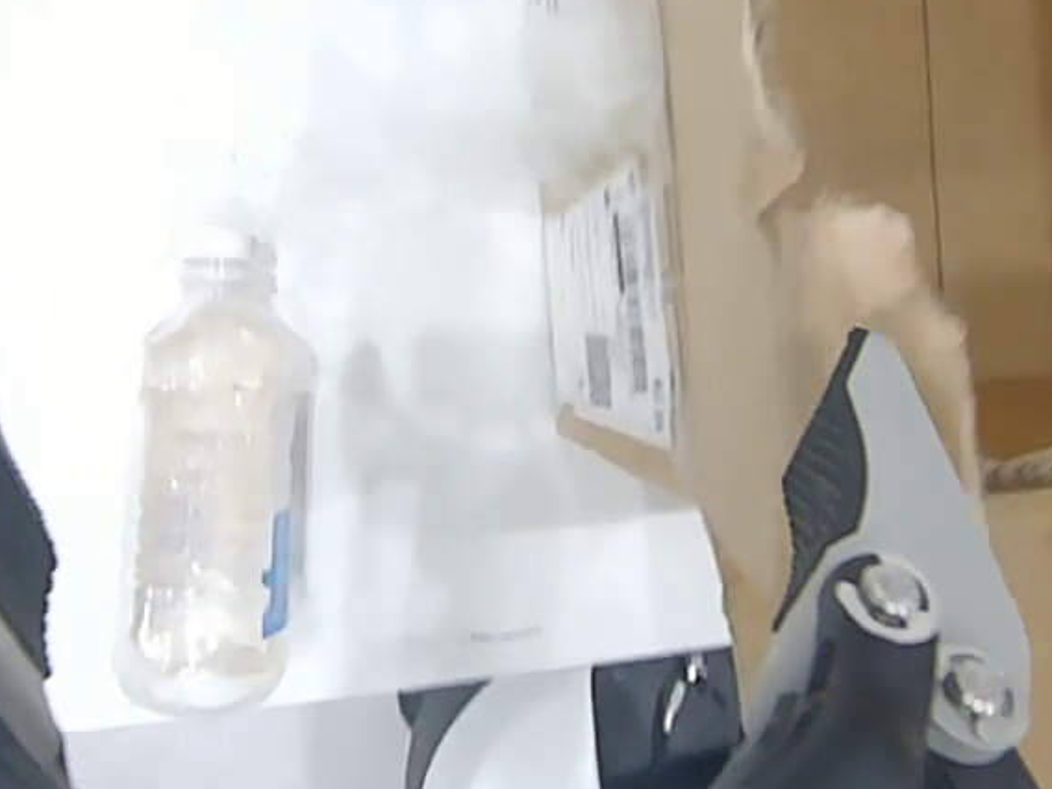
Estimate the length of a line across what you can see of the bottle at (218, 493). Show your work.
Physical size ~ 18.8 cm
Edges: (199, 707), (242, 233)
Apparent size = sqrt((242 - 199)**2 + (707 - 233)**2) = 476 px
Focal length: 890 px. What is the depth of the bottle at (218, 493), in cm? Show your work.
Distance = focal length * physical size / apparent size = 890 * 18.8 / 476 = 35.2 cm
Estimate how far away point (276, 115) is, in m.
0.389
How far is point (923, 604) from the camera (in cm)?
8.4
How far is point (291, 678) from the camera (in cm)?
38.5
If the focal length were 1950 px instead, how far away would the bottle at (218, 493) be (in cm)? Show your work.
Distance = focal length * physical size / apparent size = 1950 * 18.8 / 476 = 77.0 cm
